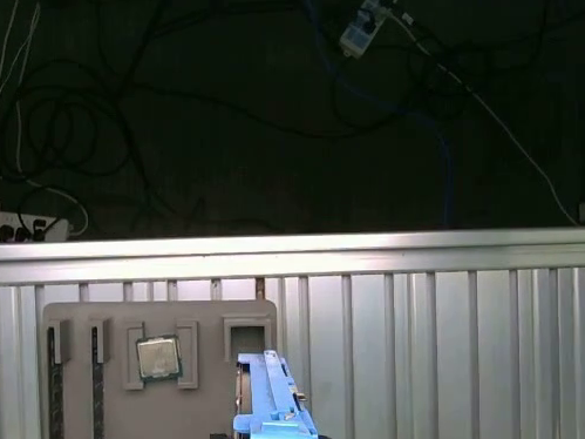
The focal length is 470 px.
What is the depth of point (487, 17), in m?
1.276
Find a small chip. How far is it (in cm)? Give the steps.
Pixel: (160, 363)
Opposite edges: (138, 360), (180, 355)
Span in the image = √((180 - 138)² + (360 - 355)²) = 42 px
True span ≈ 3.7 cm
Distance from the camera = focal length · true span / span in the image = 470 · 3.7 / 42 = 41.4 cm
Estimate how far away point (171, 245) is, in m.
0.421
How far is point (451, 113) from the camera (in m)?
1.283
